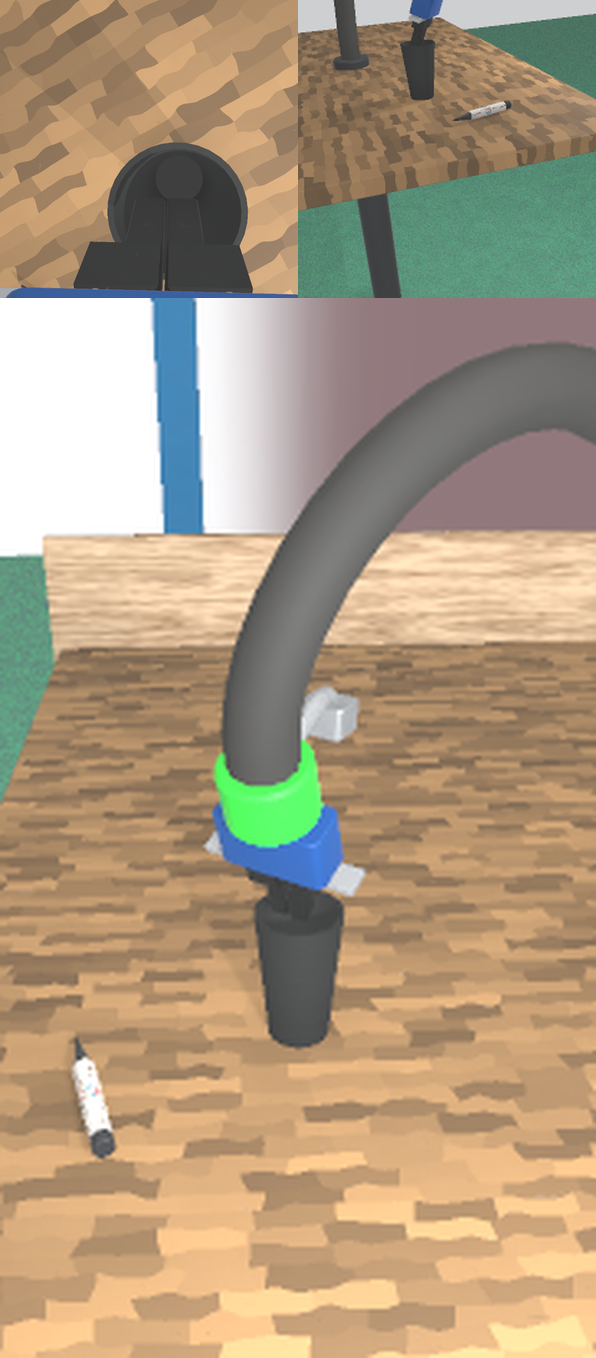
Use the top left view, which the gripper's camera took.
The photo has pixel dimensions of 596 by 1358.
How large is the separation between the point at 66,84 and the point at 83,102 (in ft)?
0.069

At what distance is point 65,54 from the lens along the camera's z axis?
0.238 meters

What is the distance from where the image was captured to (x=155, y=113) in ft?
0.757

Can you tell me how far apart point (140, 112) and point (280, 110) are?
11.8 centimetres

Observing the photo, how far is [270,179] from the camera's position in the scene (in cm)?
22.1

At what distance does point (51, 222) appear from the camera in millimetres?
246

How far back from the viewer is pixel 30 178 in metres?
0.247

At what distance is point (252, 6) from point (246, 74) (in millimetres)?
55

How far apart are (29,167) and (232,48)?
0.204 metres

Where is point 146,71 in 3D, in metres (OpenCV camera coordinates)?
(-0.002, -0.066, 0.230)

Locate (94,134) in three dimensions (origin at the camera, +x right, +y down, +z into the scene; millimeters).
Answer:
(-47, -13, 238)

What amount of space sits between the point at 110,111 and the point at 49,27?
3.52 inches

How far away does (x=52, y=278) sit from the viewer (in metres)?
0.249

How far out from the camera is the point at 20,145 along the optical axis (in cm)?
24.7

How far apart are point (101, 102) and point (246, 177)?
5.50 inches

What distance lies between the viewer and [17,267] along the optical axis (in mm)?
252

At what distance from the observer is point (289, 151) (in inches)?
8.60

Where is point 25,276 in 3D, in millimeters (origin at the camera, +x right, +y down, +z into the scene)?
(-111, 115, 252)
